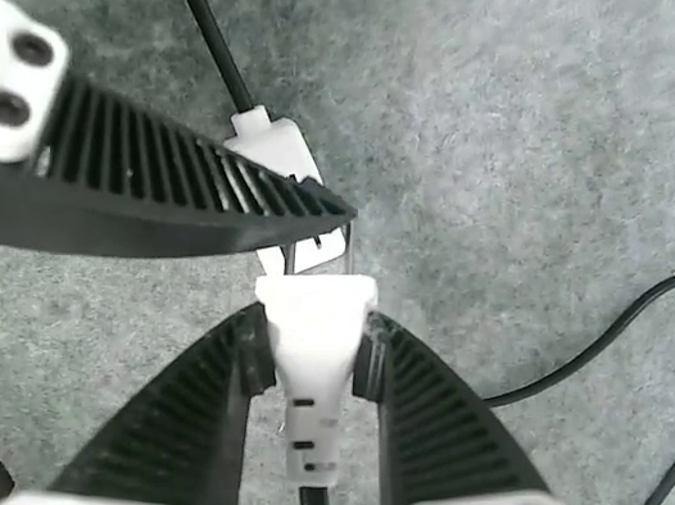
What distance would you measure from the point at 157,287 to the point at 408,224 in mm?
98

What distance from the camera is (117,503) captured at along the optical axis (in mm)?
76

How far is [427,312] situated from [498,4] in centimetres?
11.9

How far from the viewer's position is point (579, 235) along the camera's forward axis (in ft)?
0.766

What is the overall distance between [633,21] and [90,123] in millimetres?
197

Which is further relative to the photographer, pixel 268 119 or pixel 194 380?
pixel 268 119

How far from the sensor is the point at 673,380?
26.5cm

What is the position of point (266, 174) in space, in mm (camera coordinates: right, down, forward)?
(-13, -14, 106)

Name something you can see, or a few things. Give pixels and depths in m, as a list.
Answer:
- outlet socket (271,146): 0.190 m
- white plug (312,305): 0.118 m

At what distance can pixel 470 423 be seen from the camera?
93 millimetres

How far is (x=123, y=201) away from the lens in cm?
8.6

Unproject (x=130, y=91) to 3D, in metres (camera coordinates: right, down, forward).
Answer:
(-0.069, -0.054, 0.195)

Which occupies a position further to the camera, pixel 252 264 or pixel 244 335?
pixel 252 264

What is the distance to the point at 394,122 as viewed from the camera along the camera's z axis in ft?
0.683

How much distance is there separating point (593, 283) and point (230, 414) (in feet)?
0.628

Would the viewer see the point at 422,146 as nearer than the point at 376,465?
Yes

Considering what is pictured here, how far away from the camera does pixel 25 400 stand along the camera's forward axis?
230mm

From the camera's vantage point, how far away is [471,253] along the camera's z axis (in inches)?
9.05
